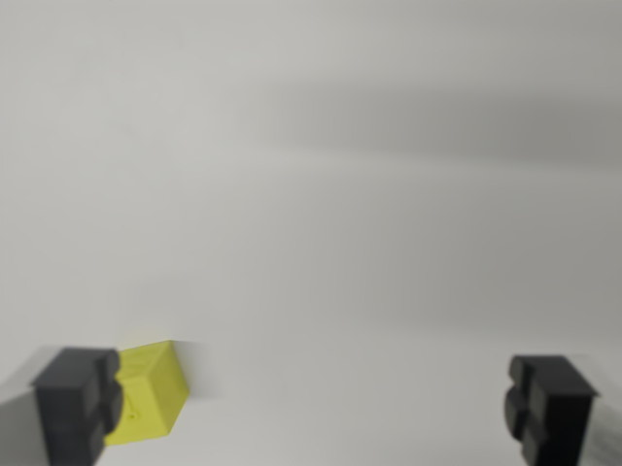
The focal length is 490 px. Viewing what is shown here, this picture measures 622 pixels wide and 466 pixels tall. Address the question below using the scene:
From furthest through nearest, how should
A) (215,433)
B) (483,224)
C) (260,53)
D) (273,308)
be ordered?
(215,433)
(273,308)
(483,224)
(260,53)

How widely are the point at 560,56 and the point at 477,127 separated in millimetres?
71

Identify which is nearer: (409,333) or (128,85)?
(128,85)

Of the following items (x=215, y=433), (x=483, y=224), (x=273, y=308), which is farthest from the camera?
(x=215, y=433)

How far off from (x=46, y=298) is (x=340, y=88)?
29.3cm

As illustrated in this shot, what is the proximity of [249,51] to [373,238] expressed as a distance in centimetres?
16.5

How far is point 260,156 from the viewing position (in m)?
0.370

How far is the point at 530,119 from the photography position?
356 mm

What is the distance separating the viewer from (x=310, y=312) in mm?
404

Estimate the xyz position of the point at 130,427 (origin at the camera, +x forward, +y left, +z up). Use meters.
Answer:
(0.376, 0.142, -0.147)

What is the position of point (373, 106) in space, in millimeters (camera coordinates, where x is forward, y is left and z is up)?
(358, -40, 93)

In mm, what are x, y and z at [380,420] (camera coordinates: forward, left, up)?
(429, -54, -162)

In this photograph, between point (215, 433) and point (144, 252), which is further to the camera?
point (215, 433)

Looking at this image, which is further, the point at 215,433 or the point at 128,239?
the point at 215,433

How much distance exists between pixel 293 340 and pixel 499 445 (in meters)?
0.202

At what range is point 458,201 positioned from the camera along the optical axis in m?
0.374

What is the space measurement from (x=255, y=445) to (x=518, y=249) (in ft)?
0.921

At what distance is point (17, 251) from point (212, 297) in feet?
0.524

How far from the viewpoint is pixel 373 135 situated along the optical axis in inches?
14.30

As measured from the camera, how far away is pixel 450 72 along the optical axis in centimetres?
34.9

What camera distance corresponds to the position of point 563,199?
0.371 meters

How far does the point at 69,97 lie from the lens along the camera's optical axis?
36.4cm

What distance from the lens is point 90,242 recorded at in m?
0.395
